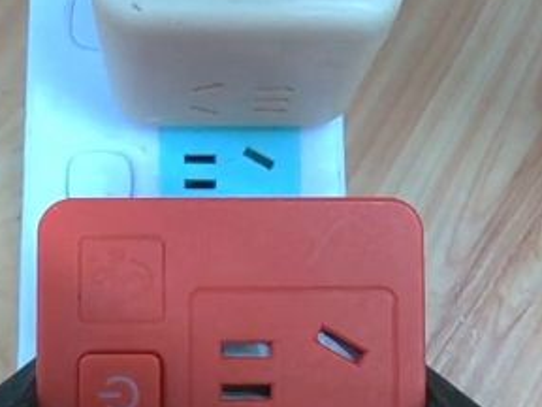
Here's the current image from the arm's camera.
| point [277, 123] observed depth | 18.6 cm. |
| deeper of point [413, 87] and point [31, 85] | Point [413, 87]. |
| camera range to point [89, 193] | 19.1 cm. |
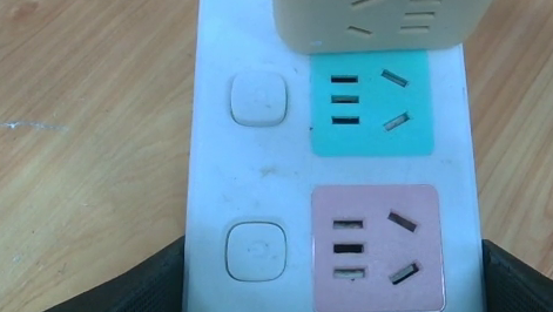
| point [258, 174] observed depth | 13.3 cm. |
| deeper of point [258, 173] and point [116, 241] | Point [116, 241]. |
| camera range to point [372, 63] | 14.1 cm. |
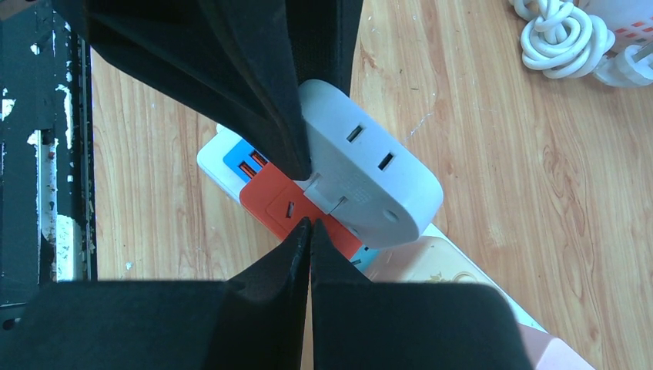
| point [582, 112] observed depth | 30.0 cm. |
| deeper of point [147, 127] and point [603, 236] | Point [603, 236]. |
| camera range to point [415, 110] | 27.0 cm. |
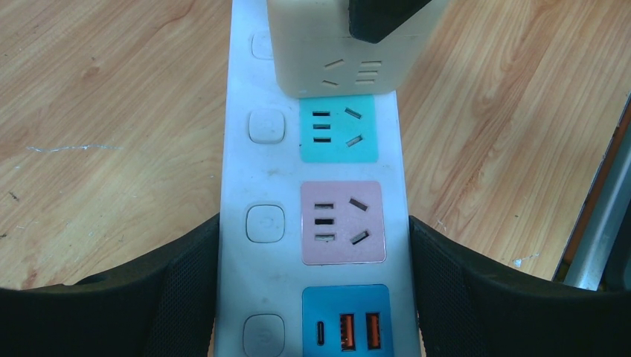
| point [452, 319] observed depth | 9.7 cm. |
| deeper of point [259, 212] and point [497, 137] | Point [497, 137]. |
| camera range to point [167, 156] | 16.2 cm. |
